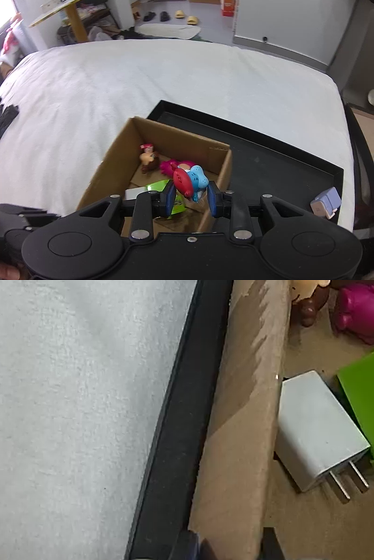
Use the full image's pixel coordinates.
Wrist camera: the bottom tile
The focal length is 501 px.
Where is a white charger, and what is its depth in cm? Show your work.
Position in the image: (317, 428)
Edge pixels: (282, 465), (350, 417)
Size in pixels = sqrt((350 - 282)^2 + (465 - 417)^2) = 83 px
Real size: about 3.6 cm
Distance from the camera = focal length * real size / size in pixels = 501 * 3.6 / 83 = 21.7 cm
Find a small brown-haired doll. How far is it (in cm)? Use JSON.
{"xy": [310, 283], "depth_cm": 22.4}
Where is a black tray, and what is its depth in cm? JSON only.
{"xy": [179, 377], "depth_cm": 22.6}
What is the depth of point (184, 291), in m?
0.246
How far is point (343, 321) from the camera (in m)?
0.244
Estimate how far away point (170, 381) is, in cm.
21.0
